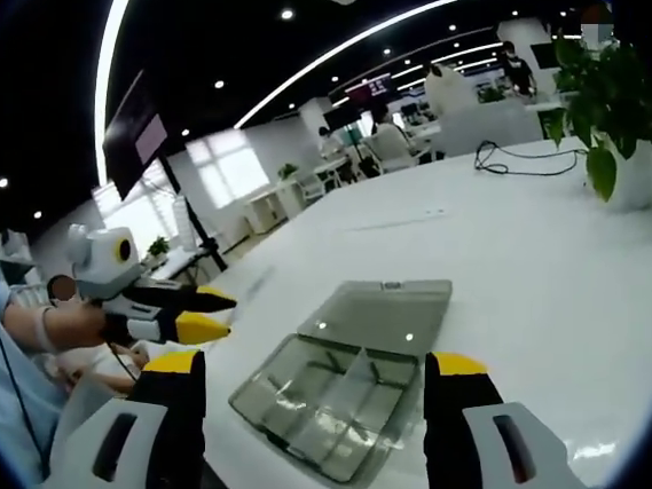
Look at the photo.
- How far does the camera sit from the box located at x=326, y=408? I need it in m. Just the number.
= 0.21
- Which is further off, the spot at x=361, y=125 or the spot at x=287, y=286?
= spot at x=361, y=125
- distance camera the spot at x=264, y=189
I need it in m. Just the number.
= 5.38
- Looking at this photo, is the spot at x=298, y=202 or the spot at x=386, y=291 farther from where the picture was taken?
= spot at x=298, y=202
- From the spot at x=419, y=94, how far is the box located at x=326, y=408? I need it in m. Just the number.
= 6.60
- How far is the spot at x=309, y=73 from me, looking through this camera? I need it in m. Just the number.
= 4.08
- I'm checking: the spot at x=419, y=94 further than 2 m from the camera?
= Yes
